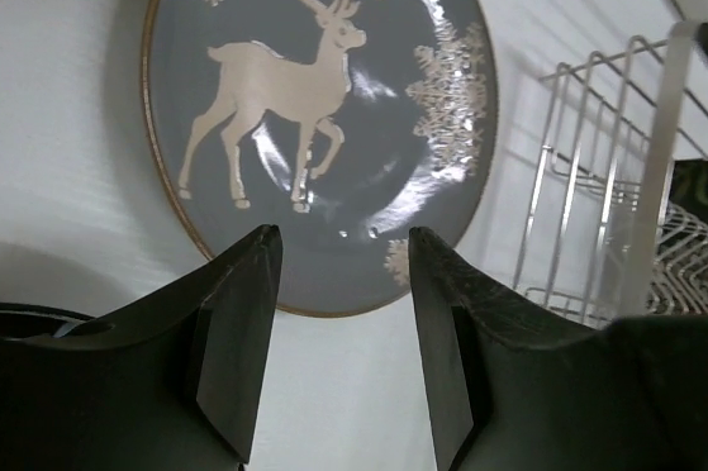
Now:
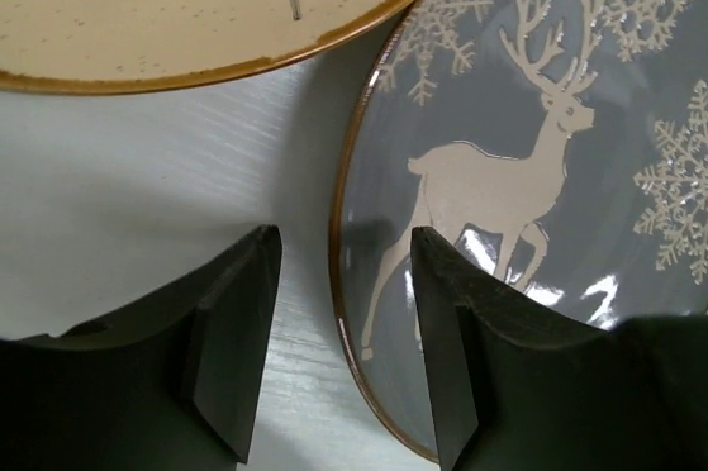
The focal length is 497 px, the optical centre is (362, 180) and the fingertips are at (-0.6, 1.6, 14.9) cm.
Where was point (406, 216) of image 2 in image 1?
[211, 94]
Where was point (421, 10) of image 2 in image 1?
out of view
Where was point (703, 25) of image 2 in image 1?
out of view
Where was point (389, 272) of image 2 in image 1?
[202, 134]
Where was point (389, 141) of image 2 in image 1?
[188, 28]
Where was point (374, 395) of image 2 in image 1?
[195, 231]
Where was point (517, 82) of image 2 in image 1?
[294, 2]
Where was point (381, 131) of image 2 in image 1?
[179, 18]
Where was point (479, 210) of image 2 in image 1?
[277, 101]
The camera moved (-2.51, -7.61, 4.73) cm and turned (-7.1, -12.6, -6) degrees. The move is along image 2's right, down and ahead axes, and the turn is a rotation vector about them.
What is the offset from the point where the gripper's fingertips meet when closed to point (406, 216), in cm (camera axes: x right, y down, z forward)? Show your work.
In image 1: (211, 94)
Lens distortion: small
Corrected for the turn = (211, 94) rotated by (7.1, 12.6, 6) degrees = (335, 24)
Disparity in y = 24 - 216 = -192 px
Pixels from centre = 24 - 180 = -156 px
Depth = (focal length · move down - pixels from centre · move ahead) / disparity = (497 · (-7.61) - (-156) · 4.73) / (-192) = (-3782.17 - (-737.88)) / (-192) = -3044.29 / (-192) = 15.9 cm
Right of the camera = (x - centre x) · depth / focal length = (406 - 362) · 15.9 / 497 = 1.4 cm
Down from the camera = (y - centre y) · depth / focal length = (216 - 180) · 15.9 / 497 = 1.2 cm
From the fingertips = (right, down, depth) - fingertips = (1.4, 1.2, 15.9) - (-0.6, 1.6, 14.9) = (2.0, -0.4, 1.0) cm
If I closed now, would that point be between the fingertips? maybe
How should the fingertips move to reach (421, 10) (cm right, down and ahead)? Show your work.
In image 1: out of view, so can't triangulate
Estimated depth ≈ 13.2 cm
Right of the camera = (x - centre x) · depth / focal length = (421 - 362) · 13.2 / 497 = 1.6 cm
Down from the camera = (y - centre y) · depth / focal length = (10 - 180) · 13.2 / 497 = -4.5 cm
From the fingertips = (right, down, depth) - fingertips = (1.6, -4.5, 13.2) - (-0.6, 1.6, 14.9) = (2.2, -6.1, -1.7) cm
If I closed now, would that point be between the fingertips? no
